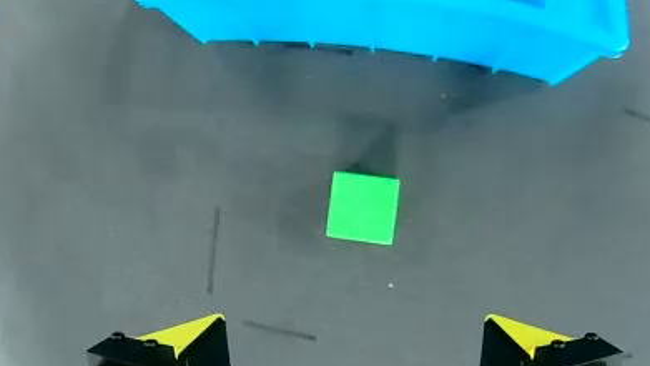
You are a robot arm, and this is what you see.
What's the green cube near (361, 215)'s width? My estimate is 2.9 cm.
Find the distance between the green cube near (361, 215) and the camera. 15.6 cm from the camera.
